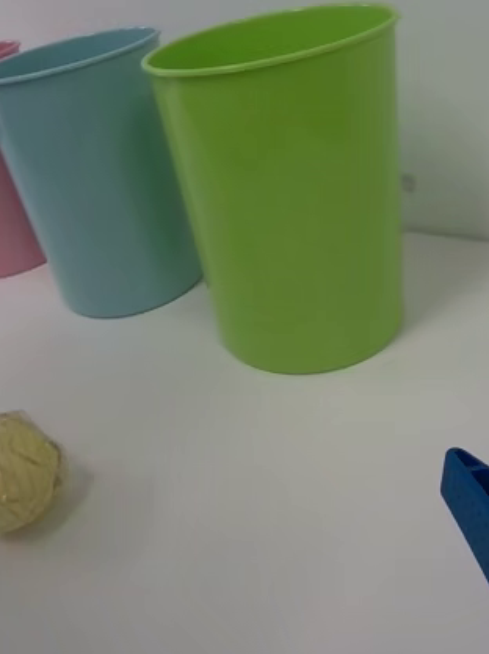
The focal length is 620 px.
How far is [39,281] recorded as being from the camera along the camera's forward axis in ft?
2.121

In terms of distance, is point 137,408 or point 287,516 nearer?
point 287,516

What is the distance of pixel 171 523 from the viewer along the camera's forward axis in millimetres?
367

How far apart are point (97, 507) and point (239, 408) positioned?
0.380ft

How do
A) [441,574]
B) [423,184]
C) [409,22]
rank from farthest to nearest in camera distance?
[423,184]
[409,22]
[441,574]

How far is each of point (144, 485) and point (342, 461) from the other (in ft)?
0.409

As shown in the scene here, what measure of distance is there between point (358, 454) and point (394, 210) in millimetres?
164

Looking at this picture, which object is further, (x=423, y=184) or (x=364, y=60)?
(x=423, y=184)

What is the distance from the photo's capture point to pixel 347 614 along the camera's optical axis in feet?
1.005

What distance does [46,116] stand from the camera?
450 millimetres

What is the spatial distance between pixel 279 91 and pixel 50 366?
0.307 meters

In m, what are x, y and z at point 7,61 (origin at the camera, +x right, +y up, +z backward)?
(-0.213, 0.239, -0.531)

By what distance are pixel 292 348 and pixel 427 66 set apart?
0.264m

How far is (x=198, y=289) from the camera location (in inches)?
22.78

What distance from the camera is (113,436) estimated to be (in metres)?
0.436

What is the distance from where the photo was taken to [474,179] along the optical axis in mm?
537

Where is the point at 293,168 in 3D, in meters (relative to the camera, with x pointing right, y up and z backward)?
(0.029, 0.094, -0.361)

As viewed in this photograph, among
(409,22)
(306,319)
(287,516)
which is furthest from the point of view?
(409,22)

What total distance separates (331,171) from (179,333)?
21.4 cm

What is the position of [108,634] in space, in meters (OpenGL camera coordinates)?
(-0.069, -0.157, -0.317)

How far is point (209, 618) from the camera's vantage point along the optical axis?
1.035 ft

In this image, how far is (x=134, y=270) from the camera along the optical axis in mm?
537

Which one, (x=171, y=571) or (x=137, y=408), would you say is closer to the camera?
(x=171, y=571)
